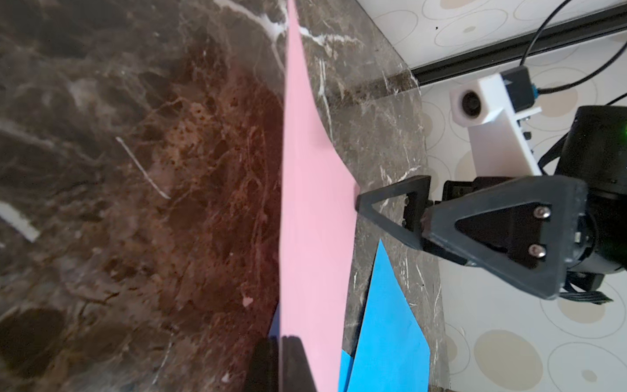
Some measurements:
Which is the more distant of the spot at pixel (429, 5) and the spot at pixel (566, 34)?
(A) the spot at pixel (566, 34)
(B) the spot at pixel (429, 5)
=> A
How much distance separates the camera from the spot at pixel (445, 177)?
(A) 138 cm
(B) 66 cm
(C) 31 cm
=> B
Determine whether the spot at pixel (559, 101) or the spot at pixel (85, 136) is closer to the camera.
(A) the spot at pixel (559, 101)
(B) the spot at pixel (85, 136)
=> B
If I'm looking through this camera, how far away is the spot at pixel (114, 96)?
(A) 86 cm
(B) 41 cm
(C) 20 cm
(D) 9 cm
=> D
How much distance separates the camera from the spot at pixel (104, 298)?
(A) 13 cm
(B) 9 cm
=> B
